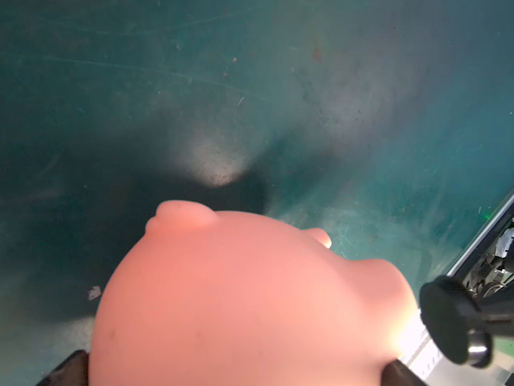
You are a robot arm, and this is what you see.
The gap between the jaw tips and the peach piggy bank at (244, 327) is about 28 mm.
